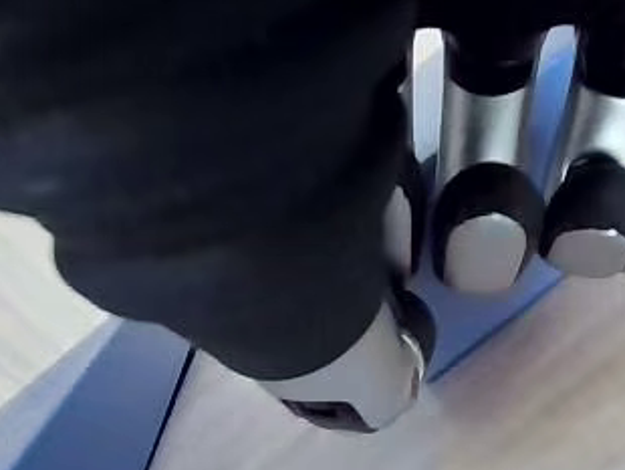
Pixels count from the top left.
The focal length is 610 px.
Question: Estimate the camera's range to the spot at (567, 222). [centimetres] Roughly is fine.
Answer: about 11 cm

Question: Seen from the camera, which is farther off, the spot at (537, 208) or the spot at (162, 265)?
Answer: the spot at (537, 208)

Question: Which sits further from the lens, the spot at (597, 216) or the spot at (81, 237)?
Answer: the spot at (597, 216)

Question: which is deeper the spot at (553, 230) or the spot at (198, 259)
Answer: the spot at (553, 230)

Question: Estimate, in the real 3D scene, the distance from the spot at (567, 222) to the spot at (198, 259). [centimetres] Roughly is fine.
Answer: about 7 cm

